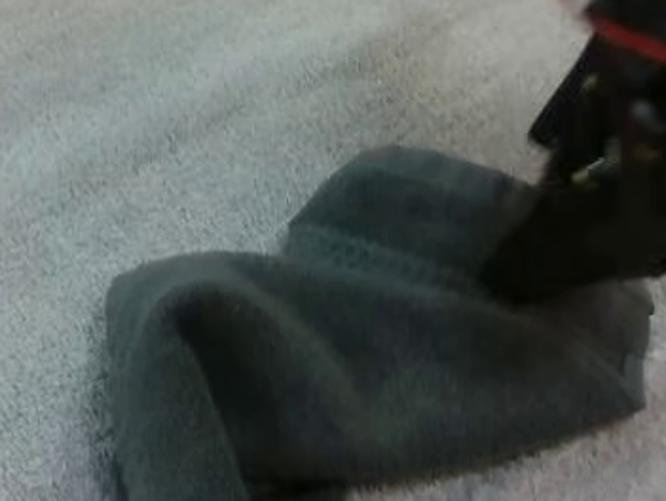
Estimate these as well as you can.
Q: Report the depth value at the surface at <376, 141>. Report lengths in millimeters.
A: 510 millimeters
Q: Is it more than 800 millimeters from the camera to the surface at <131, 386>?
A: no
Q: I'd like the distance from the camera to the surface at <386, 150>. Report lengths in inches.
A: 19.1 inches
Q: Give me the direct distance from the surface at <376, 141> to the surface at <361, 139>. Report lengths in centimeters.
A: 0.7 centimeters
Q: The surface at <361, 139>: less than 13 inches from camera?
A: no
